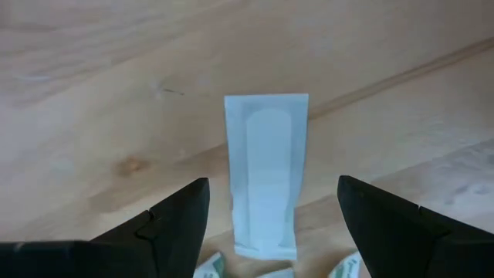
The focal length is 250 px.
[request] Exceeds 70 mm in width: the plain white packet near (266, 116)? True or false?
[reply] false
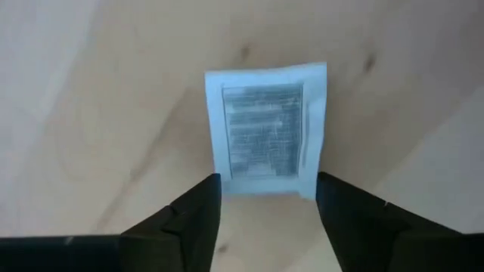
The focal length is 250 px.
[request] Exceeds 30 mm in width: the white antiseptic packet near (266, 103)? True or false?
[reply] true
